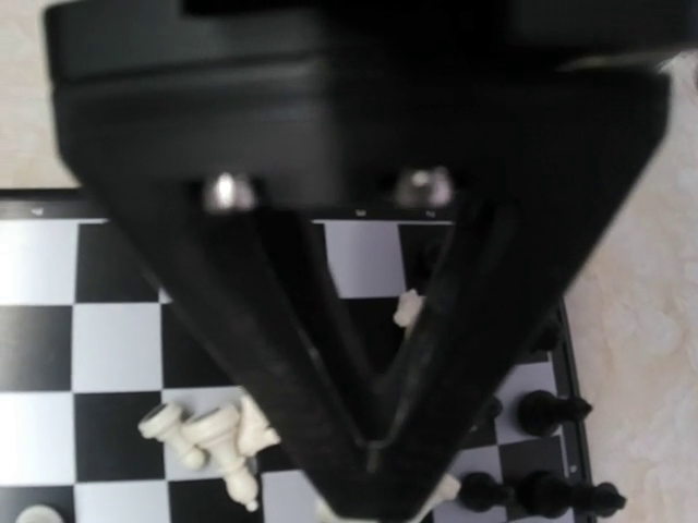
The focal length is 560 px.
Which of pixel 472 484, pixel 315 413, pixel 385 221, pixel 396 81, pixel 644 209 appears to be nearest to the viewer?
pixel 396 81

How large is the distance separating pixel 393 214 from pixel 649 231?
0.541ft

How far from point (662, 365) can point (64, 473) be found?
0.282 metres

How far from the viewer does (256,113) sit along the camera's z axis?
48mm

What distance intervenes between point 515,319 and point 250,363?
35mm

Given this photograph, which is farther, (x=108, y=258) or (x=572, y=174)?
(x=108, y=258)

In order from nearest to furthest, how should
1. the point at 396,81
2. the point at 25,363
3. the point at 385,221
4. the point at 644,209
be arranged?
the point at 396,81
the point at 25,363
the point at 385,221
the point at 644,209

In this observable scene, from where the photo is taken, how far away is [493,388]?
0.070 metres

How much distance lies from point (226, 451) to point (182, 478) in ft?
0.069

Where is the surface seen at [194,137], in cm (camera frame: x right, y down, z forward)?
(-1.4, -1.1, 5.0)

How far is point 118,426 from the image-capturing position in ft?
0.590

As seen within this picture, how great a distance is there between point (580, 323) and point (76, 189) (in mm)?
235

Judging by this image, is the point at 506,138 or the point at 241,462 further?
the point at 241,462

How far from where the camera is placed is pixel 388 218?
232mm

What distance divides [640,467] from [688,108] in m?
0.245

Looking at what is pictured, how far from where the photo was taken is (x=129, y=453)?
178mm

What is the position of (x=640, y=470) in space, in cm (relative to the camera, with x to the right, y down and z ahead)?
(14.7, 10.3, 24.7)

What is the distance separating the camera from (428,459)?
0.261ft

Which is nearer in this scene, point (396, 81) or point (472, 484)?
point (396, 81)

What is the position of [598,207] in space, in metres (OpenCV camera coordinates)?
(0.025, -0.005, 0.052)

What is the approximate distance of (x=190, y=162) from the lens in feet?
0.169

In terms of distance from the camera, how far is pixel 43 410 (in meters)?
0.174

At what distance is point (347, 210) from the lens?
0.228 m
